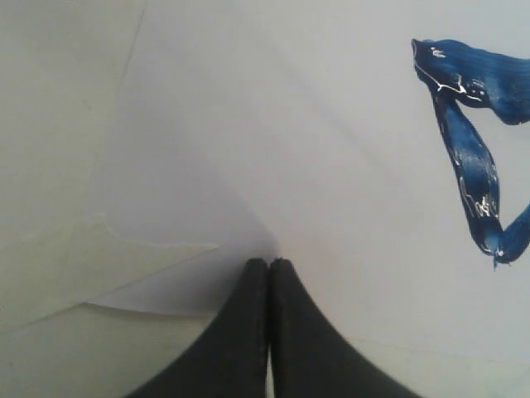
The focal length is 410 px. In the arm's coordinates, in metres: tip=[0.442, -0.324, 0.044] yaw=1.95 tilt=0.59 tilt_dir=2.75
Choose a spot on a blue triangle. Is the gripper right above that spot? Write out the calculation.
Blue triangle: at (469, 157)
Going straight down, the gripper lands at: (250, 280)
Gap right in the picture ≈ 0.102 m
Gap up in the picture ≈ 0.045 m
Picture right, in the arm's axes = (cos(yaw), sin(yaw)) = (cos(1.95), sin(1.95)) = (-0.370, 0.929)
Picture up, in the arm's axes = (-sin(yaw), cos(yaw)) = (-0.929, -0.370)
Move = gap right × picture right + gap up × picture up = 0.102 × (-0.370, 0.929) + 0.045 × (-0.929, -0.370) = (-0.080, 0.078) m
New position = tip + move = (0.442, -0.324) + (-0.080, 0.078) = (0.362, -0.246) m
Distance to move = √((-0.080)² + 0.078²) = 0.112 m
Lined up (within 0.02 m)? 0.112 ≥ 0.02, so no
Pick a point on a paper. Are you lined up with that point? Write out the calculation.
Paper: at (331, 166)
Going straight down, the gripper lands at: (250, 280)
Gap right in the picture ≈ 0.032 m
Gap up in the picture ≈ 0.038 m
Picture right, in the arm's axes = (cos(yaw), sin(yaw)) = (cos(1.95), sin(1.95)) = (-0.370, 0.929)
Picture up, in the arm's axes = (-sin(yaw), cos(yaw)) = (-0.929, -0.370)
Move = gap right × picture right + gap up × picture up = 0.032 × (-0.370, 0.929) + 0.038 × (-0.929, -0.370) = (-0.047, 0.016) m
New position = tip + move = (0.442, -0.324) + (-0.047, 0.016) = (0.395, -0.308) m
Distance to move = √((-0.047)² + 0.016²) = 0.050 m
Lined up (within 0.02 m)? 0.050 ≥ 0.02, so no
